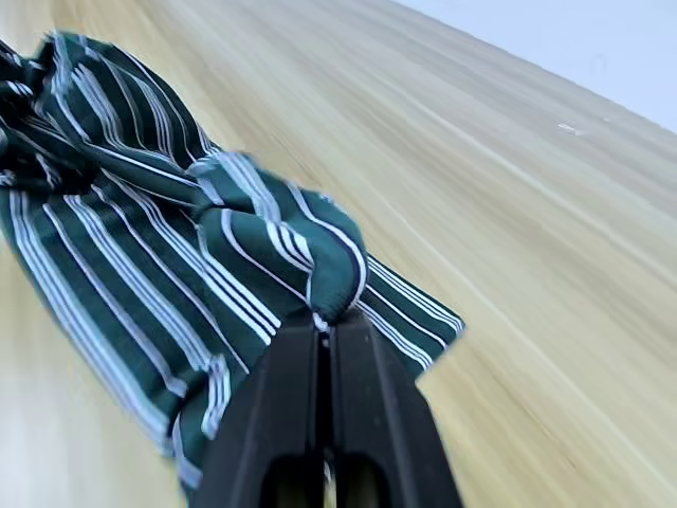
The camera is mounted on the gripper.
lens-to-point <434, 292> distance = 21 centimeters
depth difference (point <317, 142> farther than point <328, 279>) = 23 centimeters
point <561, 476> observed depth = 15 centimeters
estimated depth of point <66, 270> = 17 centimeters
